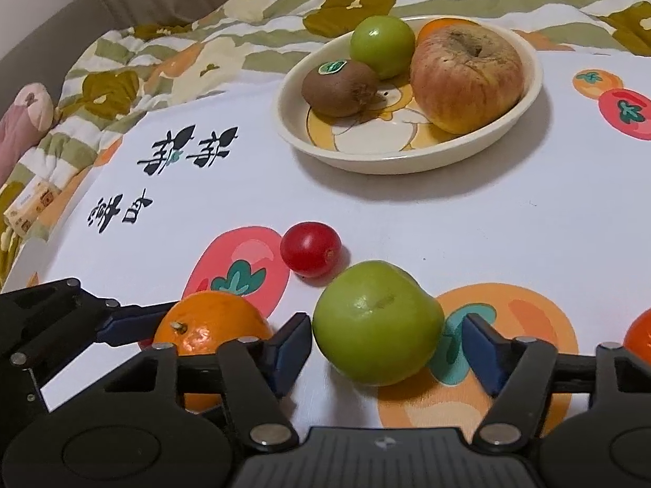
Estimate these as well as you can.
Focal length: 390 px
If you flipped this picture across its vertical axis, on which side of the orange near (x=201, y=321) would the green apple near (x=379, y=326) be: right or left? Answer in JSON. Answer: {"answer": "left"}
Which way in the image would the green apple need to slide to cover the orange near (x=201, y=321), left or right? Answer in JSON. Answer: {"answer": "left"}
